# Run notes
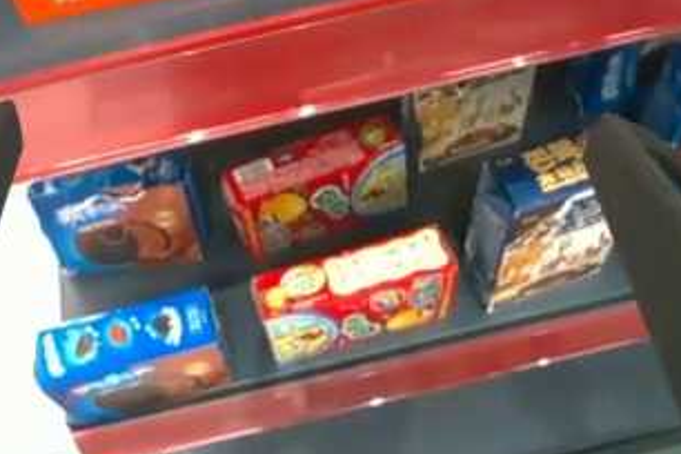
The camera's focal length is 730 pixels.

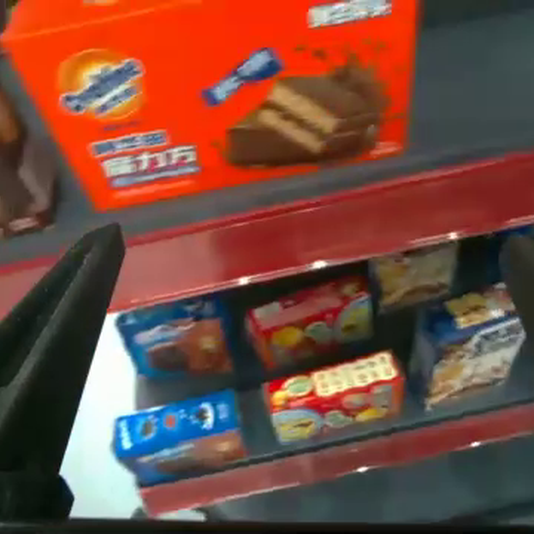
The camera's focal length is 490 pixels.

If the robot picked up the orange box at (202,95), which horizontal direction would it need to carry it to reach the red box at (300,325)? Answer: right
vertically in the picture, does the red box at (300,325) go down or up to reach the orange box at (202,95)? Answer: up
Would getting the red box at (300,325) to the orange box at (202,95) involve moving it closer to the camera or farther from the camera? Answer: closer
